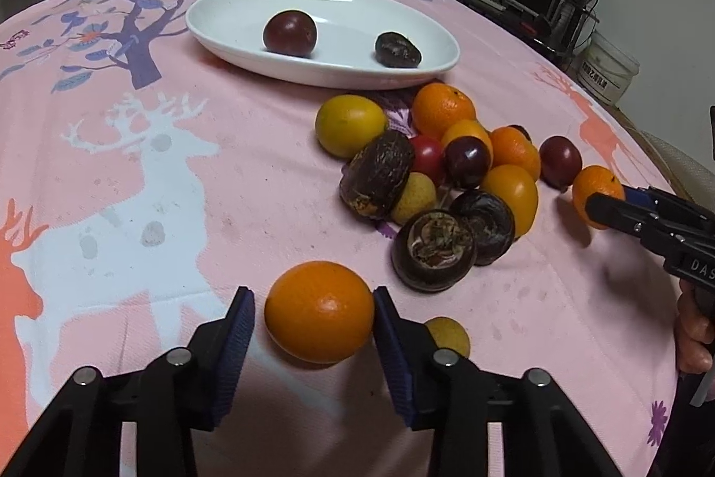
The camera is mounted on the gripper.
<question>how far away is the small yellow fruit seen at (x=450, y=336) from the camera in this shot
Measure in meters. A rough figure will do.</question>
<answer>0.11 m</answer>
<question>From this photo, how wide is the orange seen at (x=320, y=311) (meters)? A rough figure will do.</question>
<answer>0.04 m</answer>
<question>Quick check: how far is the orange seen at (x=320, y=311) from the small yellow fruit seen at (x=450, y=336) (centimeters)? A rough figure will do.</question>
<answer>5 cm</answer>
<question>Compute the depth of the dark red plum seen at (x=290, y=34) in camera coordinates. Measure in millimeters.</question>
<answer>215 mm</answer>
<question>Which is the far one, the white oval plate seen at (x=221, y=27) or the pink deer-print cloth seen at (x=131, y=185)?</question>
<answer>the white oval plate</answer>
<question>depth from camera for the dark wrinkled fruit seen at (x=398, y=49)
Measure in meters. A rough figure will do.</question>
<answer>0.24 m</answer>
